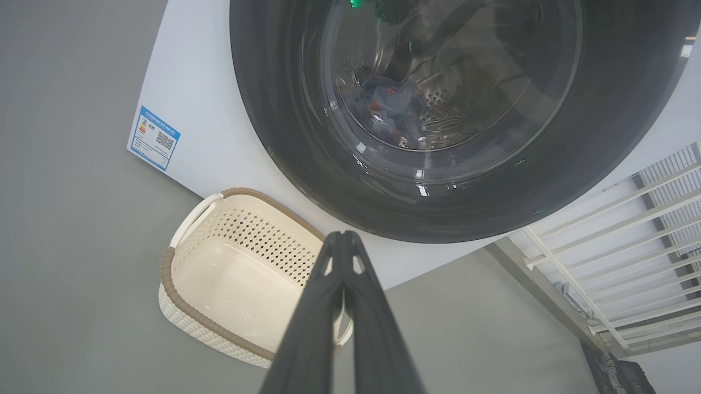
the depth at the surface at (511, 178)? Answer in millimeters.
358 mm

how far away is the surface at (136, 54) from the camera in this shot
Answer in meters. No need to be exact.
0.60 m

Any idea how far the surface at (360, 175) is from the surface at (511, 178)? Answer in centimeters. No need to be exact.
20 cm

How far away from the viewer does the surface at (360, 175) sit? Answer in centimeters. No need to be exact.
40 cm

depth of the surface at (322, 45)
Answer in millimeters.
325 mm

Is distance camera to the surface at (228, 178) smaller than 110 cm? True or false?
true

